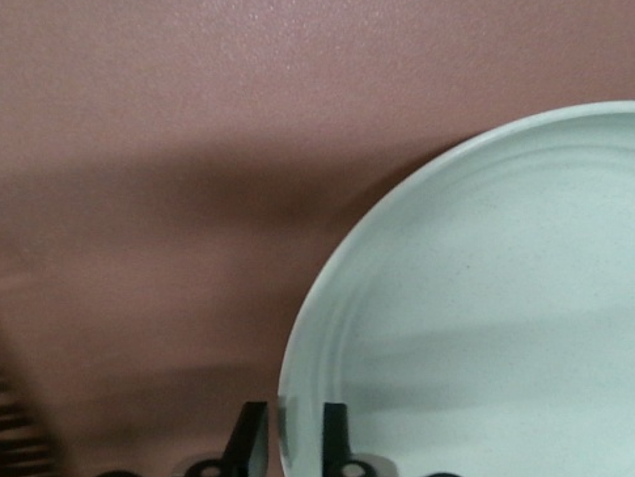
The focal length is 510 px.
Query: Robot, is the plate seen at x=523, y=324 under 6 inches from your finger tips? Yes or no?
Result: yes
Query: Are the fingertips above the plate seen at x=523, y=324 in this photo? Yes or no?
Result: no
